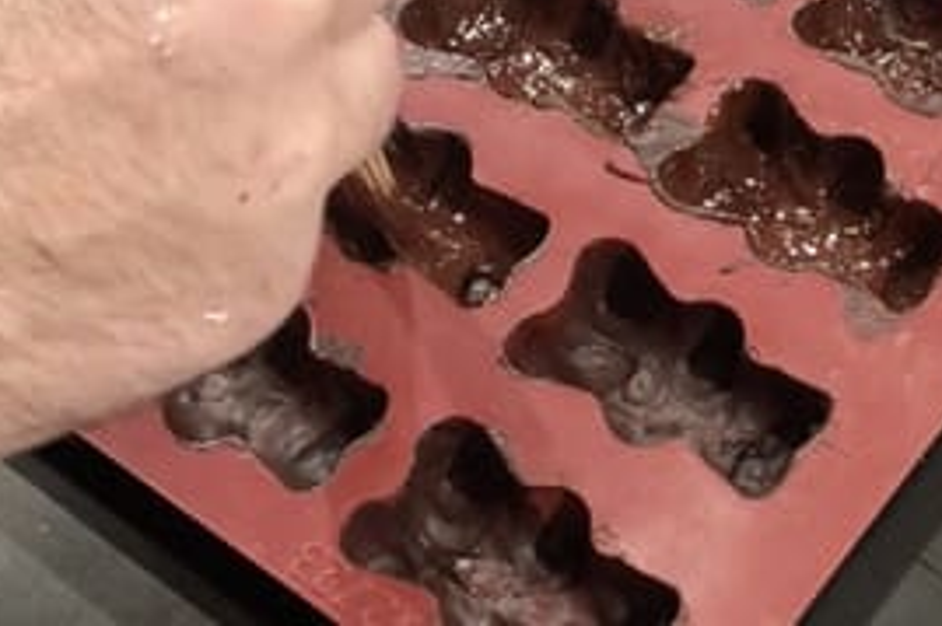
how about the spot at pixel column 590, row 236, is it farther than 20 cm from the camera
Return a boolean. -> True
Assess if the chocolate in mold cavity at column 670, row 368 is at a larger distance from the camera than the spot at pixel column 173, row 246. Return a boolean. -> True
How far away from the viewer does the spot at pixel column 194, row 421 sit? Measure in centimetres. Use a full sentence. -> The camera is separated from the spot at pixel column 194, row 421 by 51.1 cm.
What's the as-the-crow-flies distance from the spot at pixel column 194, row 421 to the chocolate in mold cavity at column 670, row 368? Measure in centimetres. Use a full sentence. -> The estimated distance from the chocolate in mold cavity at column 670, row 368 to the spot at pixel column 194, row 421 is 7.0 cm.
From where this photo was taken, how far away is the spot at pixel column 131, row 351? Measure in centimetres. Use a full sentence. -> The spot at pixel column 131, row 351 lies at roughly 43.5 cm from the camera.
